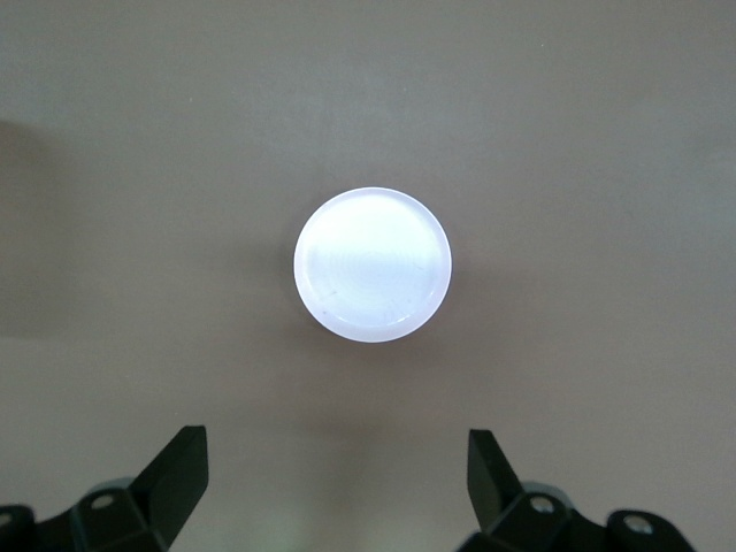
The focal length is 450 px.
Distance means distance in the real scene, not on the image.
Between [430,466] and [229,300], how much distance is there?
34.2cm

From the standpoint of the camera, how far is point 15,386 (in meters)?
0.564

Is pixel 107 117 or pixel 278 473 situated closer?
pixel 107 117

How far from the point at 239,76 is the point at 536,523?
0.517m

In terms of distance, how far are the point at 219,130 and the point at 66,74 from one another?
0.176m

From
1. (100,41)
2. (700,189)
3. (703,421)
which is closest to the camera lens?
(100,41)

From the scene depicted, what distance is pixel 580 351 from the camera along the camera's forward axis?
565 mm

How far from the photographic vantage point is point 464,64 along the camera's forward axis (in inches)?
19.45

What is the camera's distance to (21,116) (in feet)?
1.633

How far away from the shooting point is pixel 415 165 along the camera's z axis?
515 mm

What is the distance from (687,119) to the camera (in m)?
0.509

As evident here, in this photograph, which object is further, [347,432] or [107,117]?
[347,432]

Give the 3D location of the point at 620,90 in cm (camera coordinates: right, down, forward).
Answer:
(28.4, -21.4, 50.2)

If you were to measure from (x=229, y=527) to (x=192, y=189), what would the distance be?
458 millimetres

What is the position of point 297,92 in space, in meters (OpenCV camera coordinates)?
(-0.083, -0.208, 0.497)

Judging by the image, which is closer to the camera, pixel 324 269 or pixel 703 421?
pixel 324 269

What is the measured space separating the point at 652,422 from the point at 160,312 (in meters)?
0.653

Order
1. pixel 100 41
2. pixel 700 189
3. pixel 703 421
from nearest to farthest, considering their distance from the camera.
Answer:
1. pixel 100 41
2. pixel 700 189
3. pixel 703 421

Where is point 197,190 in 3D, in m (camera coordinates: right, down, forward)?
(-0.203, -0.102, 0.518)

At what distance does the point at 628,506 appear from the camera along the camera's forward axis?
612 mm

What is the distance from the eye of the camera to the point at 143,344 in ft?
1.821

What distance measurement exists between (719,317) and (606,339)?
0.477 ft

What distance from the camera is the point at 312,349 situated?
1.837 ft
